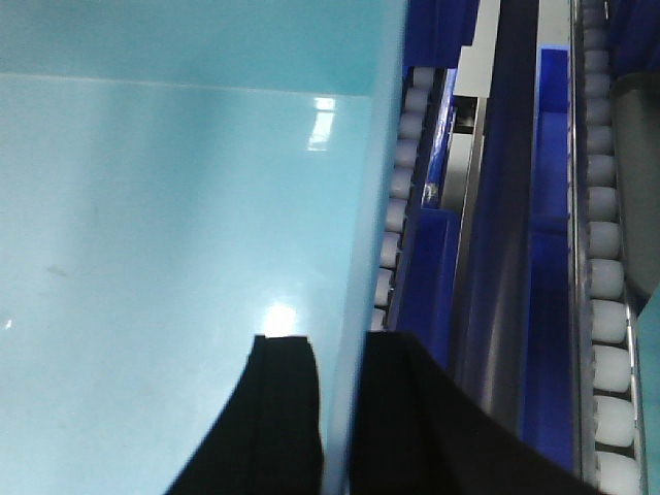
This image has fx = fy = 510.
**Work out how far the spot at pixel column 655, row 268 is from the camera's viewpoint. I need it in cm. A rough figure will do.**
37 centimetres.

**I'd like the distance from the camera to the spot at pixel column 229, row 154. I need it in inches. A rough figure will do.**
Approximately 8 inches.

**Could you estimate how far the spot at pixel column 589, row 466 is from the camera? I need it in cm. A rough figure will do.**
The camera is 33 centimetres from the spot at pixel column 589, row 466.

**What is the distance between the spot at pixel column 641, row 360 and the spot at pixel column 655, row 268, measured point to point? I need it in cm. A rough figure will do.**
They're about 7 centimetres apart.

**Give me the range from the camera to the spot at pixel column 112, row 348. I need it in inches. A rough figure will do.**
About 8 inches.

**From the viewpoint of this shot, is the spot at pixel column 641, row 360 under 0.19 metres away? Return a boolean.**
false

